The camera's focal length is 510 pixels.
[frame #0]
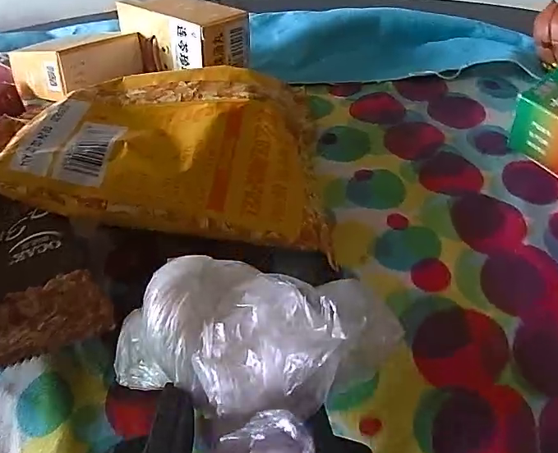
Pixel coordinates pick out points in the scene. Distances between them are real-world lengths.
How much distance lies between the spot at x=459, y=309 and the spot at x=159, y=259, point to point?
11.2 centimetres

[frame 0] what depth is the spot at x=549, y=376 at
13.9 centimetres

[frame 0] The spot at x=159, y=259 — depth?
19.1 centimetres

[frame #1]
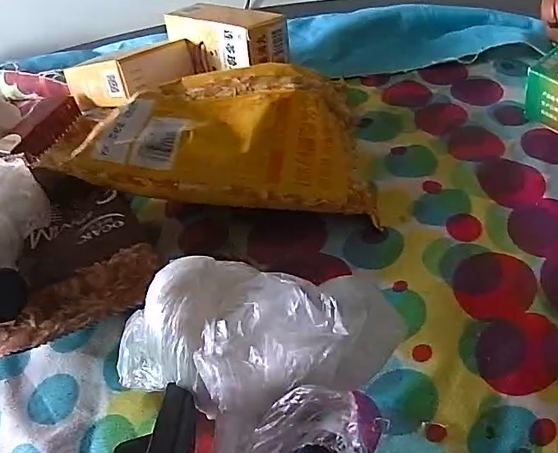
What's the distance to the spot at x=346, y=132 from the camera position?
22.7 centimetres

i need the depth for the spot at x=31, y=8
46.9 centimetres

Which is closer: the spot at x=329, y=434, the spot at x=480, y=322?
the spot at x=329, y=434

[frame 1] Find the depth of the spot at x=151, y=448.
8.5 centimetres

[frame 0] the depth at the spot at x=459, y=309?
16.1 centimetres

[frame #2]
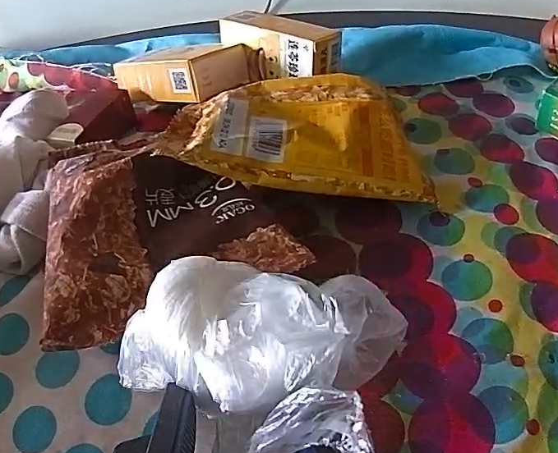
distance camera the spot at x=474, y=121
30.5 centimetres

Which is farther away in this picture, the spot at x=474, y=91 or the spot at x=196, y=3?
the spot at x=196, y=3

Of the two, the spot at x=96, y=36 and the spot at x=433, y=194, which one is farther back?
the spot at x=96, y=36

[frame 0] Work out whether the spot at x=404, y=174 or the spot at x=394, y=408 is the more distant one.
the spot at x=404, y=174

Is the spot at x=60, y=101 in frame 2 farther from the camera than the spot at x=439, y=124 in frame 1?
yes

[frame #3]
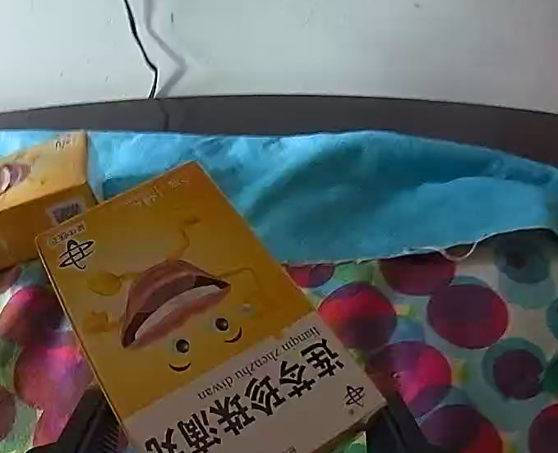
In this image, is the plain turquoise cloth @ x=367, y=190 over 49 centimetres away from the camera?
no

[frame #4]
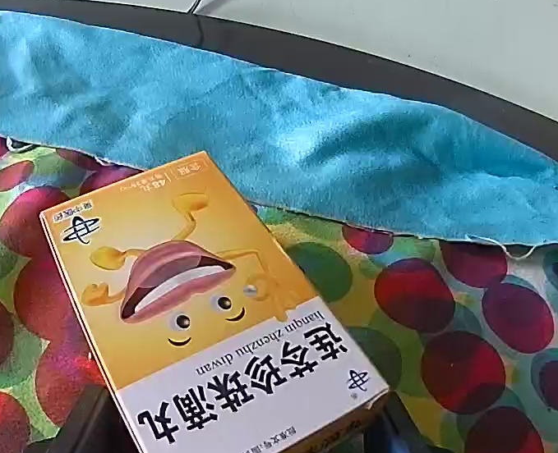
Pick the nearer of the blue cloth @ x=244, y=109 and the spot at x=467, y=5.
the blue cloth @ x=244, y=109

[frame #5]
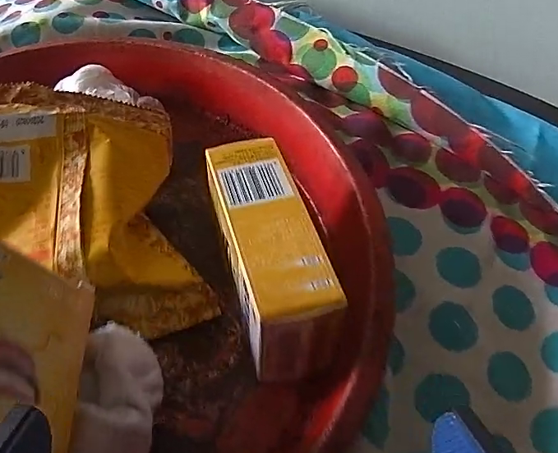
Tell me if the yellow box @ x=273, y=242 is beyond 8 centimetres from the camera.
yes

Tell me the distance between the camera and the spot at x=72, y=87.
25.8 centimetres

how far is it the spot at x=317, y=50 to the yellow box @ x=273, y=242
19.0 centimetres

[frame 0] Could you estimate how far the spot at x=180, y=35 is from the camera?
23.7 centimetres

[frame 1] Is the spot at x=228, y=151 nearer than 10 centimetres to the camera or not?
no

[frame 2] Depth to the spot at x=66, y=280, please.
19.8 centimetres

